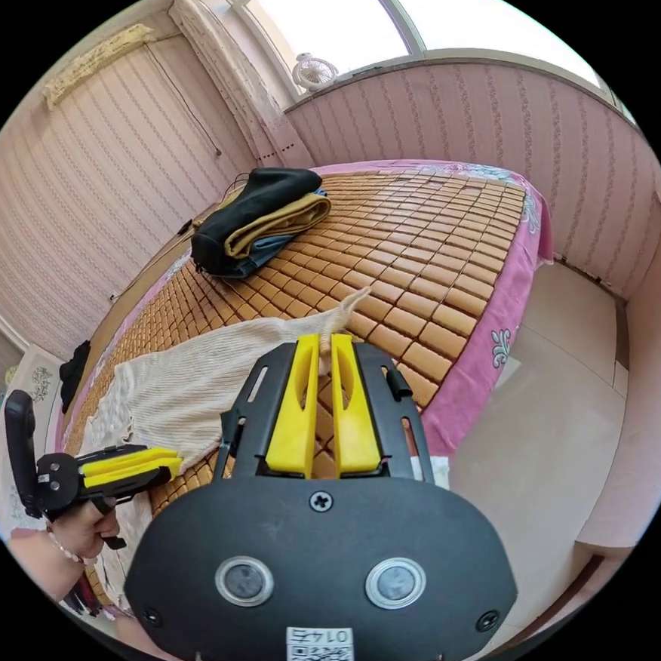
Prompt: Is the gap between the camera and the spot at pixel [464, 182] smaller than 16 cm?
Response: no

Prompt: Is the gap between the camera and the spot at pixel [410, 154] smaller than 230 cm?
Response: yes

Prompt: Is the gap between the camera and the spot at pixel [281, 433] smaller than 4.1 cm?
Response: no

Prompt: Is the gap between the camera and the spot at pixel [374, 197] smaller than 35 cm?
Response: no

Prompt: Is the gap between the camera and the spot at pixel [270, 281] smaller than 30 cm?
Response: no

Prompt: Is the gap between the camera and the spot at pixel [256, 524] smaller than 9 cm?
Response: yes

